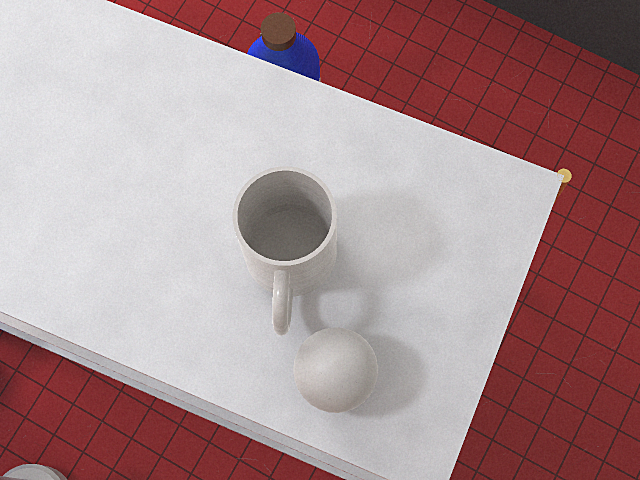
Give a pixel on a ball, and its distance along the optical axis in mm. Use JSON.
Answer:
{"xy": [335, 370], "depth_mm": 625}

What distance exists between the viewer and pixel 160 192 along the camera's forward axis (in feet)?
2.362

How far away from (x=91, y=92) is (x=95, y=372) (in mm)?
339

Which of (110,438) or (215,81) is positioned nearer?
(215,81)

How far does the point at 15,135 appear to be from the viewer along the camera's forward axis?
2.409 feet

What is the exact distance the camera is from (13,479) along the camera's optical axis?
841 mm

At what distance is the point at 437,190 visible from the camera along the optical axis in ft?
2.352

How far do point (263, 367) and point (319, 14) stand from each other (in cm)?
52.4

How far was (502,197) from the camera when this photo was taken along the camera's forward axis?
71.5 centimetres

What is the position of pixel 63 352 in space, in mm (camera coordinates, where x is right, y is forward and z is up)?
(-254, 965, -112)

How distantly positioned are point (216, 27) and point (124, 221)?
42.6 cm

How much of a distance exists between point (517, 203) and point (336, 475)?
1.179 ft

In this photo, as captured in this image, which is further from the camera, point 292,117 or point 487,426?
point 487,426

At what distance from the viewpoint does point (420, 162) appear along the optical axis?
0.723m

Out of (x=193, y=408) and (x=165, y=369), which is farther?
(x=193, y=408)

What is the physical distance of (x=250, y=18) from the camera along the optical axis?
3.541ft

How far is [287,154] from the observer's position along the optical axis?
727 millimetres

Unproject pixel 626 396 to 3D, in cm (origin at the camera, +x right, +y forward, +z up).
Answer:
(30.2, 95.8, -15.4)
